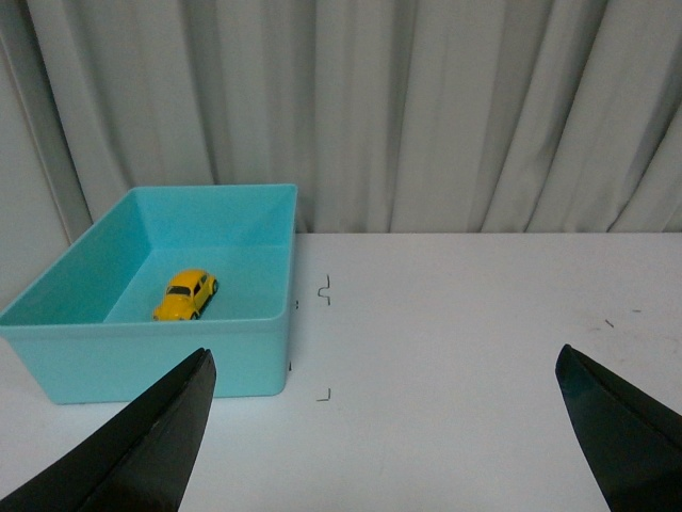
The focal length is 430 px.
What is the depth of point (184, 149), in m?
0.569
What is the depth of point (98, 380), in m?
0.378
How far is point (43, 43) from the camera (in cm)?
50.0
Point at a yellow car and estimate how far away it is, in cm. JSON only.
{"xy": [190, 290], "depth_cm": 47.3}
